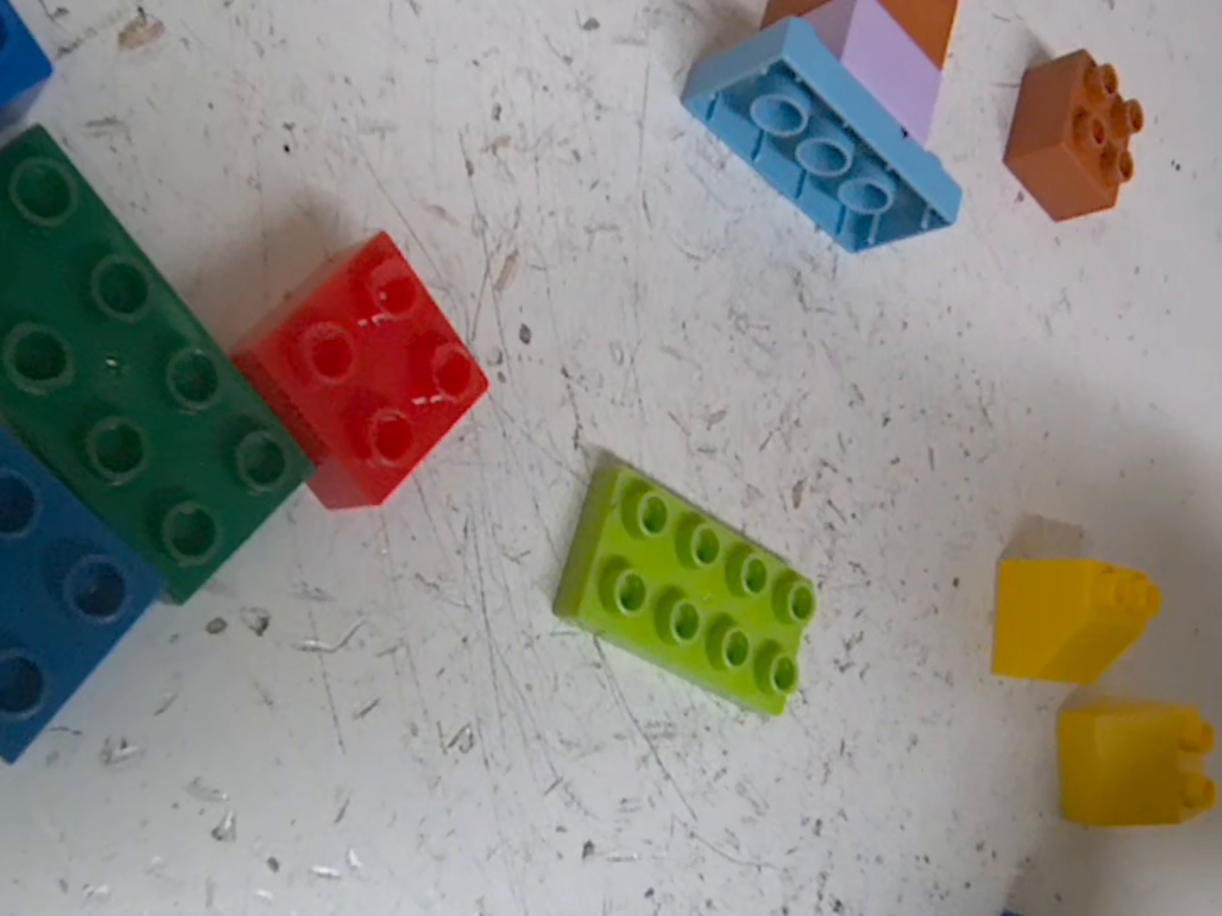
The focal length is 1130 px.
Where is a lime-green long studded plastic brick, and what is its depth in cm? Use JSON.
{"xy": [671, 582], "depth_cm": 23.8}
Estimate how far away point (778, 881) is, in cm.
27.1
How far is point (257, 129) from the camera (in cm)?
19.5
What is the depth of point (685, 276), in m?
0.255
